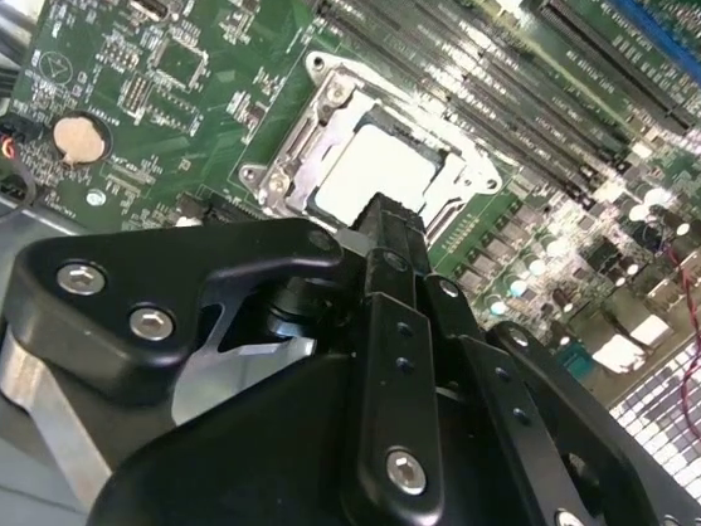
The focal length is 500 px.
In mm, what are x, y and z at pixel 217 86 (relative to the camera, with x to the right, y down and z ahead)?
(-55, -73, 205)

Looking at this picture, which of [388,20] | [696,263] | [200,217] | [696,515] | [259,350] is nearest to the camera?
[696,515]

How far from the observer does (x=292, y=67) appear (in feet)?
0.665

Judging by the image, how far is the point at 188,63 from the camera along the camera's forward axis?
20.0 centimetres

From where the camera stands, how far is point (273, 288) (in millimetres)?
107

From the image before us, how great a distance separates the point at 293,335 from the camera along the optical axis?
113 mm

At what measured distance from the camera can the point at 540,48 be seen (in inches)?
7.95

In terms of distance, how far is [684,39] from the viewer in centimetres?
18.6

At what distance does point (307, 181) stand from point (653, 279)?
182 millimetres

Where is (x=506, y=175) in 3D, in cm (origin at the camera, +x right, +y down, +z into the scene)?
(7.3, -4.1, 23.0)

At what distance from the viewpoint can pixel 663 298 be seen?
0.823 feet

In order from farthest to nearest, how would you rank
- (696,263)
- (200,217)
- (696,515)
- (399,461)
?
(696,263)
(200,217)
(696,515)
(399,461)

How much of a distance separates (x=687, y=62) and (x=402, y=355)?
7.92 inches

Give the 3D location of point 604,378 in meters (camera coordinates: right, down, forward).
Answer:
(0.138, 0.063, 0.269)

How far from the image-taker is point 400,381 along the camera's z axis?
80mm

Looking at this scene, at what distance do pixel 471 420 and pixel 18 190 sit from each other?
0.217 meters

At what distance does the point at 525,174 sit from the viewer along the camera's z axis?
23.0cm

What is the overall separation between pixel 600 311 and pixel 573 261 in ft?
0.107

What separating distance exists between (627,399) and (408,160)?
17.4cm

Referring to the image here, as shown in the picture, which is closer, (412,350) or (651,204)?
(412,350)

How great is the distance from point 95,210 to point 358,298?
172 mm

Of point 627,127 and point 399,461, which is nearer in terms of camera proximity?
point 399,461

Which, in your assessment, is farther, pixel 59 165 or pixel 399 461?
pixel 59 165
